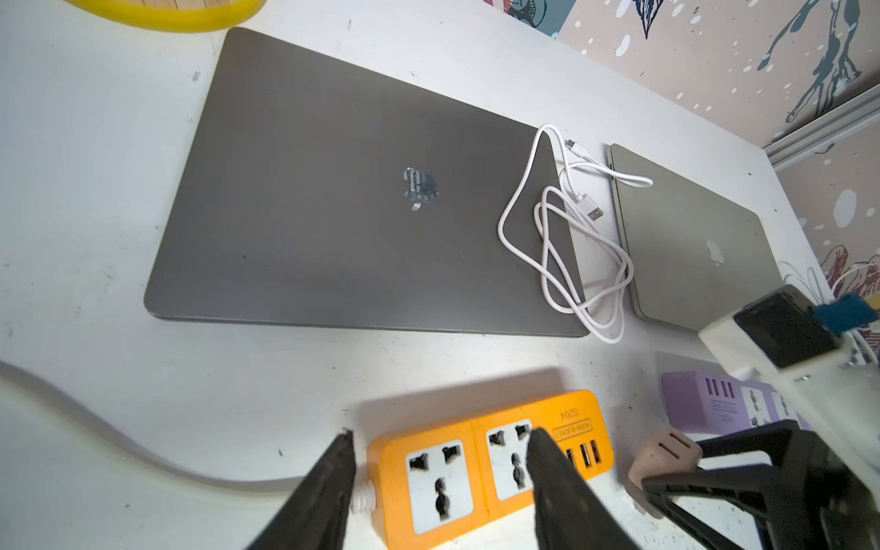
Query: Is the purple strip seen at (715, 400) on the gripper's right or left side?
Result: right
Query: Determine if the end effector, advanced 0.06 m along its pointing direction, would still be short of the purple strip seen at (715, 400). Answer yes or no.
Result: yes
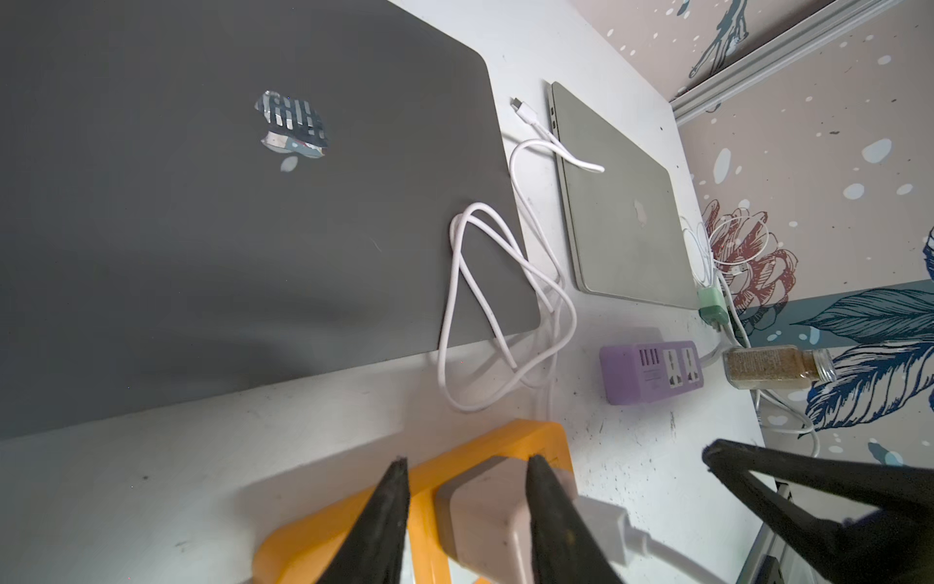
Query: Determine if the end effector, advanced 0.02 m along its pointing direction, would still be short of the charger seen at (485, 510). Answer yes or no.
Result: no
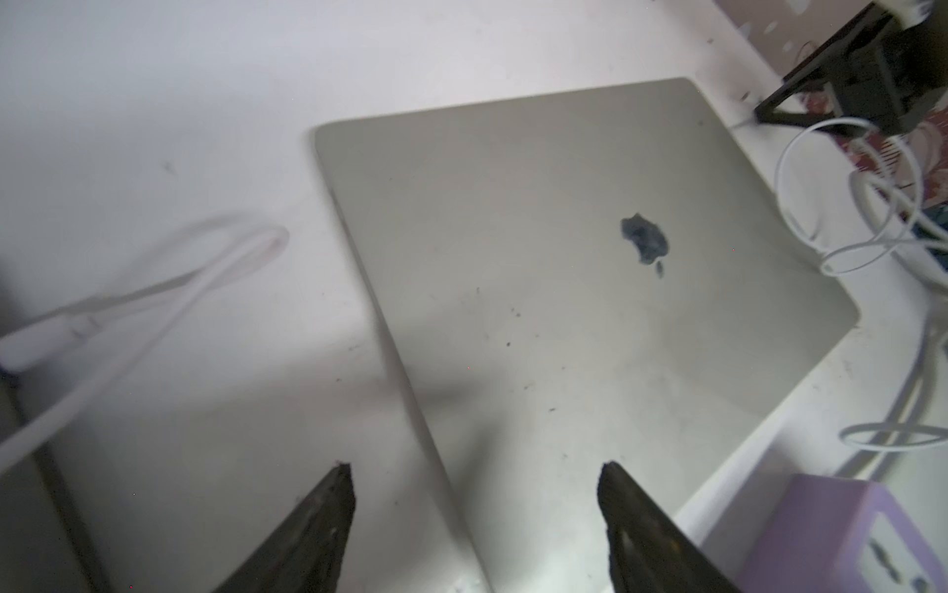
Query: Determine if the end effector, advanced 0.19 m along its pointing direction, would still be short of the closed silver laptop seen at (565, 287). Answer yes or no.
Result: no
